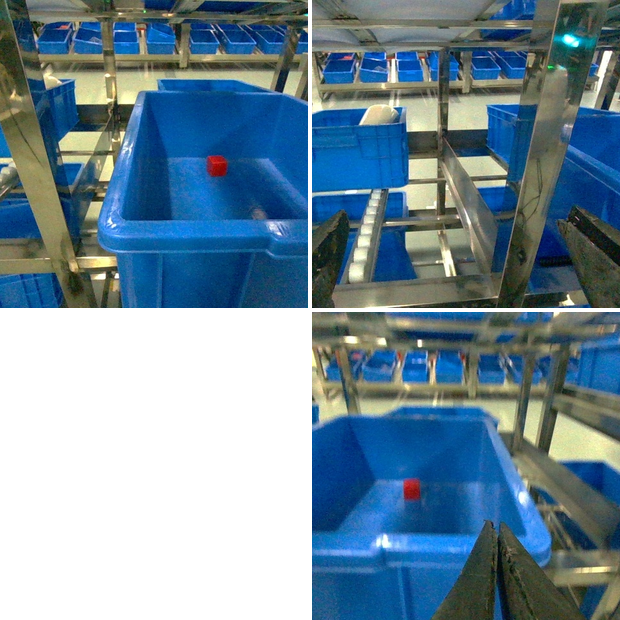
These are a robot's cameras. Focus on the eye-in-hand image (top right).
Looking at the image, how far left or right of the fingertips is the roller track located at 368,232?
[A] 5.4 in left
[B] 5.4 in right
A
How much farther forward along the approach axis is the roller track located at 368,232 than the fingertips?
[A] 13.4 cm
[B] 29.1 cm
B
